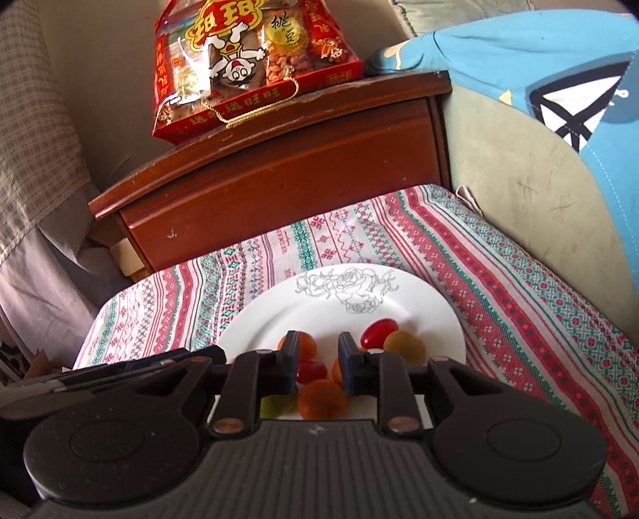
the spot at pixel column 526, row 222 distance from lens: 24.8 centimeters.
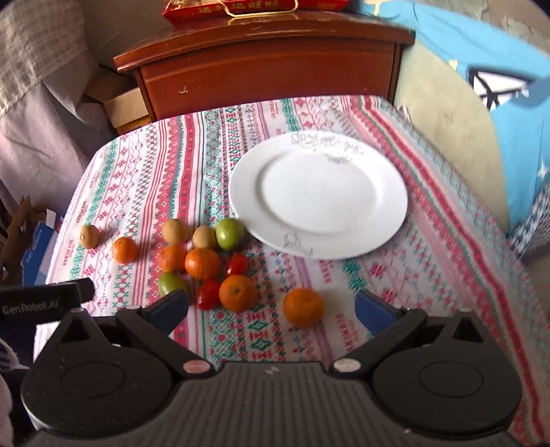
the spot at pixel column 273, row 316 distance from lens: 21.2 centimeters.
